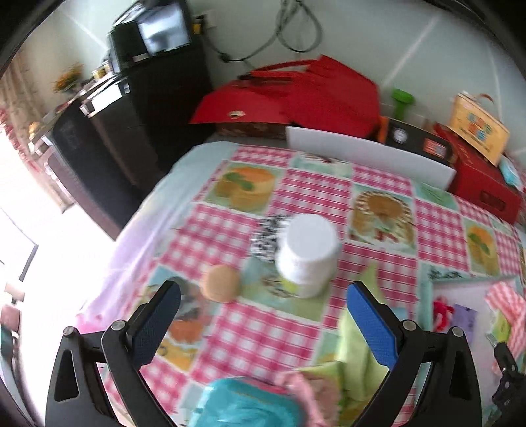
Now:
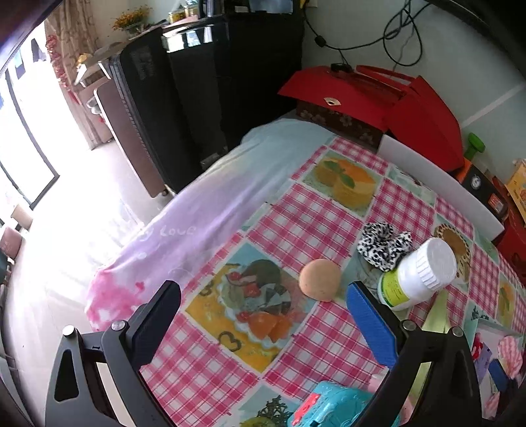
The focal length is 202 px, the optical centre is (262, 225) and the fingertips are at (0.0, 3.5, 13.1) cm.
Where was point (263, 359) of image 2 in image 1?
[186, 360]
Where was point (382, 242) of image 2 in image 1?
[267, 236]
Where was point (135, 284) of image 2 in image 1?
[96, 317]
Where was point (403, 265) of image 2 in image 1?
[278, 255]
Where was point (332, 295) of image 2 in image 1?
[231, 295]
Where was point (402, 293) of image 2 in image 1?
[290, 280]
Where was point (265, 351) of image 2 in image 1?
[186, 353]
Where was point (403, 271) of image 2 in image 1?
[280, 260]
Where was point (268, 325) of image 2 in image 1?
[183, 331]
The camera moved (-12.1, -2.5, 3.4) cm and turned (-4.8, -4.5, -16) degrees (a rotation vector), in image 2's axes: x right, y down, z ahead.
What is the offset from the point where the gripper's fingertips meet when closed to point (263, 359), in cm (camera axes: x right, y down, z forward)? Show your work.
In image 1: (186, 360)
Lens distortion: too large to triangulate
Depth by eye: about 18.5 cm
Right of the camera: about 0.1 cm
Down from the camera: about 14.5 cm
Offset = (right, down, depth) - fingertips = (0.1, 14.5, 18.5) - (0.0, 3.5, 13.1) = (0.1, 11.0, 5.4) cm
Between the fingers? no
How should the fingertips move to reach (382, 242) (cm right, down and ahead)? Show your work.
In image 1: (267, 236)
Lens distortion: too large to triangulate
Depth by eye: about 22.4 cm
Right of the camera: about 15.4 cm
Down from the camera: about 2.1 cm
Offset = (right, down, depth) - fingertips = (15.4, 2.1, 22.4) - (0.0, 3.5, 13.1) = (15.4, -1.4, 9.3) cm
Between the fingers? no
